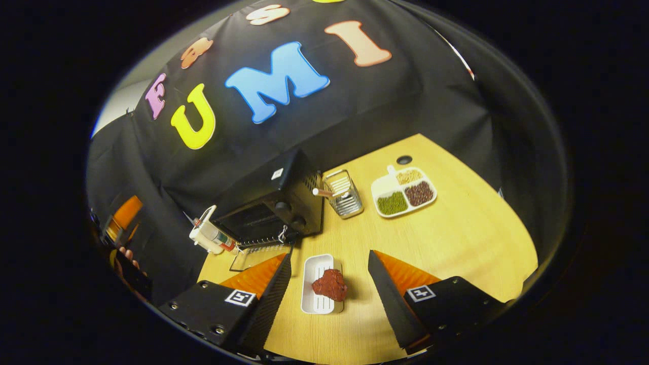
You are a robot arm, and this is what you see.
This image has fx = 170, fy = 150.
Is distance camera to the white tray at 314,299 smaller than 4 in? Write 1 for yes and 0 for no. 0
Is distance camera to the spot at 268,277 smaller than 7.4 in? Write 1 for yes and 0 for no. 1
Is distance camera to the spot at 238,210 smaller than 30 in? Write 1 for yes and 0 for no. 1
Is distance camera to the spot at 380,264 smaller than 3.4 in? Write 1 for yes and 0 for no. 0
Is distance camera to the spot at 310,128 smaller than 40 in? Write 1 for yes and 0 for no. 1
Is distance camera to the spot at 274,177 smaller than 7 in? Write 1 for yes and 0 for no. 0
